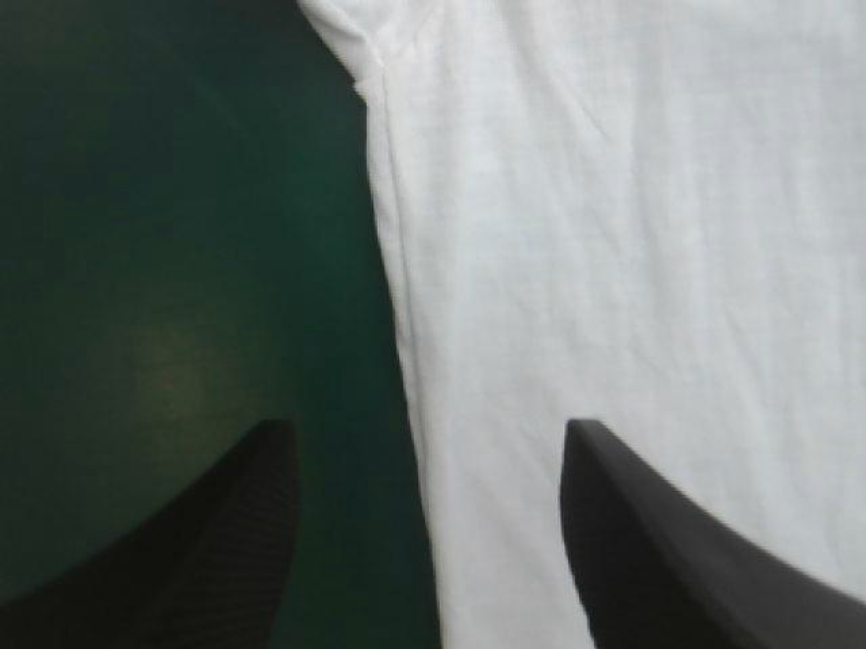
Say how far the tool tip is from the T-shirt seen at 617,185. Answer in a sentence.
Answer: The separation between the fingertips and the T-shirt seen at 617,185 measures 9.8 cm.
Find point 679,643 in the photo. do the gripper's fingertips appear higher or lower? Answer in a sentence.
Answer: In the photo, the gripper's fingertips appear higher than point 679,643.
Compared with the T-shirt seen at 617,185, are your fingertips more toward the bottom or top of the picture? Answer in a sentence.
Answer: The fingertips are closer to the bottom edge than the T-shirt seen at 617,185.
